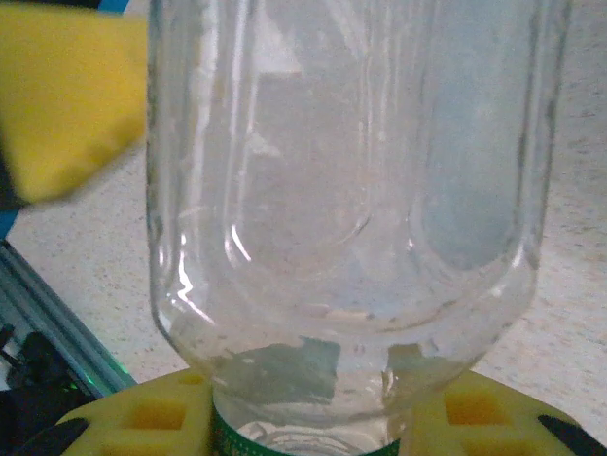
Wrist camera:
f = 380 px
Operator: Could you tell me how far apart the spot at (24, 178) and the spot at (25, 367) really are? Tell me briefly.
Robot: About 0.427 m, straight-line.
Operator: Tell me the distance between the camera and the spot at (103, 294). Tell me briefly.
Robot: Maybe 0.412 m.
Operator: Length of the straight line joining the spot at (89, 371) and the spot at (69, 368)? Tell me briefly.
Robot: Just about 0.031 m.
Operator: Which has the larger depth value, the spot at (15, 204) or the spot at (25, 367)? Answer in a sentence.
Robot: The spot at (25, 367) is more distant.
Operator: Depth comparison between the spot at (89, 371) and the spot at (589, 79): which is farther? Tell me briefly.
Robot: Farther: the spot at (89, 371)
Operator: The spot at (69, 368) and the spot at (24, 178): which is further from the camera? Answer in a sentence.
Robot: The spot at (69, 368) is further away.
Operator: In the actual world, the spot at (103, 294) is how far from the spot at (589, 79)? Answer in a sentence.
Robot: The distance is about 0.477 m.
